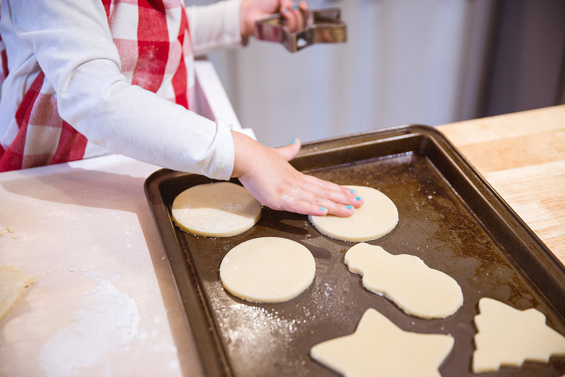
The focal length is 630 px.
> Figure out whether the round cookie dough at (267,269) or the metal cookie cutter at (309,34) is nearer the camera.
round cookie dough
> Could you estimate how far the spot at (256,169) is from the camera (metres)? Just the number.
0.494
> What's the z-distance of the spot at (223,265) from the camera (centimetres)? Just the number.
47.5
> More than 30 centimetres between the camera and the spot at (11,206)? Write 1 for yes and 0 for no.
1
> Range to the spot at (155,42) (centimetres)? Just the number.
54.6
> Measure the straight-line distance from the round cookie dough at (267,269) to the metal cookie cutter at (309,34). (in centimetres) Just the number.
27.6
